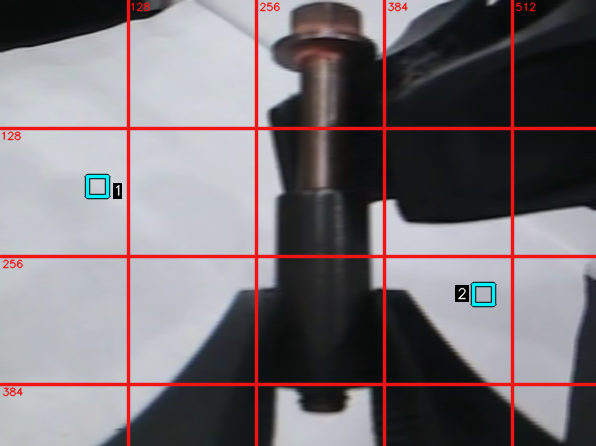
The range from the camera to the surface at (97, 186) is 54.1 cm.
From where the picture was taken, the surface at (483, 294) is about 64.1 cm away.
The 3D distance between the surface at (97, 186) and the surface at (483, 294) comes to 36.7 cm.
